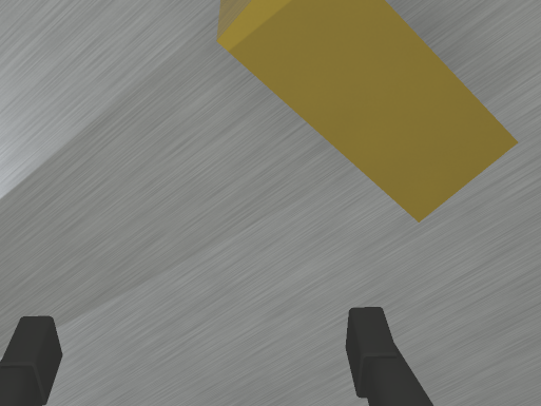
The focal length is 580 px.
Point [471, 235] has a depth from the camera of 32 centimetres.
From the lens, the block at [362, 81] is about 20 centimetres away.
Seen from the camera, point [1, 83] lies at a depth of 27 centimetres.
